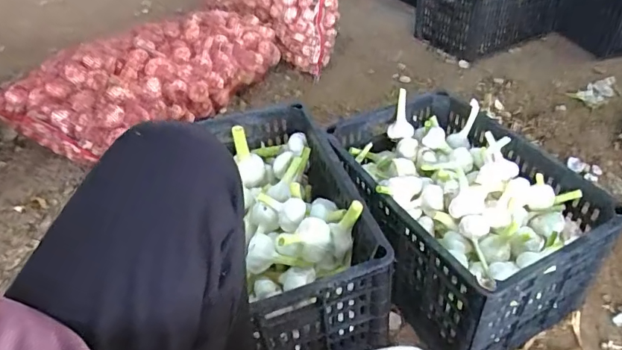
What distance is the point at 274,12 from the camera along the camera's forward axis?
4.378ft

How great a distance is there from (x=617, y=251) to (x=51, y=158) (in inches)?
52.14

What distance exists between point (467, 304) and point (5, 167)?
110.7 cm

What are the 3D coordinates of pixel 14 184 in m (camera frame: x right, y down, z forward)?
(-0.681, 0.022, 1.107)

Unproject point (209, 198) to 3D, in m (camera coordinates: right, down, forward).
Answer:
(-0.073, 0.017, 0.338)

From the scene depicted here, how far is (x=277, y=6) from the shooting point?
131.2 cm

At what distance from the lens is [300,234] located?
664 mm

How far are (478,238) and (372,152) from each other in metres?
0.29

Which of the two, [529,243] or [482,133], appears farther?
[482,133]

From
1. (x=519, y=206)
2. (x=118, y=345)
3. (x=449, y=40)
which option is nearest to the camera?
(x=118, y=345)

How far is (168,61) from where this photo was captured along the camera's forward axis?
114.1cm

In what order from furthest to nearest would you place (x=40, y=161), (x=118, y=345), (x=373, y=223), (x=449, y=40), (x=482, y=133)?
(x=449, y=40)
(x=40, y=161)
(x=482, y=133)
(x=373, y=223)
(x=118, y=345)

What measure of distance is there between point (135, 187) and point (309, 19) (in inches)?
44.21

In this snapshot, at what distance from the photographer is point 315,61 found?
4.613 ft

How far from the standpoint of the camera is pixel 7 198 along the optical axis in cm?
107.1

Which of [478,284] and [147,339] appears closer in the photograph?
[147,339]

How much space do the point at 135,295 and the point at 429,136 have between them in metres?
0.66

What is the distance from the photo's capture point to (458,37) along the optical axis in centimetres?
164.7

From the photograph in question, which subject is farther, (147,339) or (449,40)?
(449,40)

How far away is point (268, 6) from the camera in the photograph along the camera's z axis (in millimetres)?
1340

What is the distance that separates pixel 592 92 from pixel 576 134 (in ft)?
1.02

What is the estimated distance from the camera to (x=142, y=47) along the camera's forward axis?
1.12 m

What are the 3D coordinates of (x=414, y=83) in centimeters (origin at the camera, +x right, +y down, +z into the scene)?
(34.3, -30.3, 147.2)
